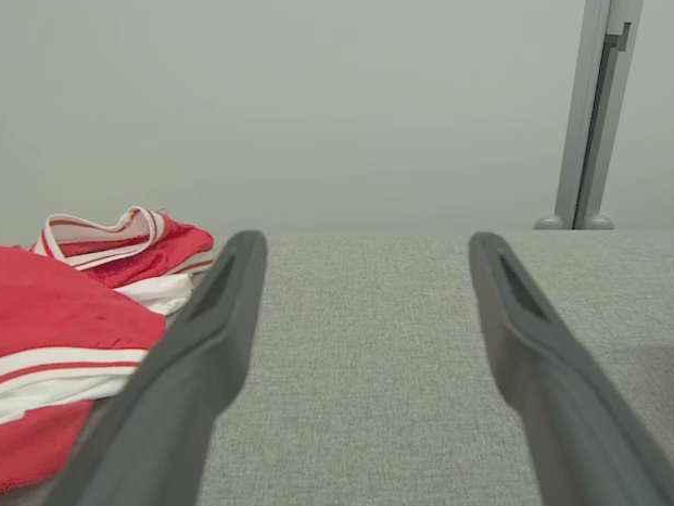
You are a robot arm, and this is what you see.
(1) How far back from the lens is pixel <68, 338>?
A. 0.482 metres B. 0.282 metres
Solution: B. 0.282 metres
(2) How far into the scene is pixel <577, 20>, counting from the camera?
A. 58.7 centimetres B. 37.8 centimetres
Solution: A. 58.7 centimetres
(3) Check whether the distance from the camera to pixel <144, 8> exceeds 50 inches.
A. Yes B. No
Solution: B. No
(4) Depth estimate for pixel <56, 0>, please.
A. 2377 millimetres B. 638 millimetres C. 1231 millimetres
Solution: B. 638 millimetres
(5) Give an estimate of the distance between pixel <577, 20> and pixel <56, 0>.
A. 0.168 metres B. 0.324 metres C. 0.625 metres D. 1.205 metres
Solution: C. 0.625 metres
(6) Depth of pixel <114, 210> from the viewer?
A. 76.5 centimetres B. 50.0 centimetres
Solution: A. 76.5 centimetres
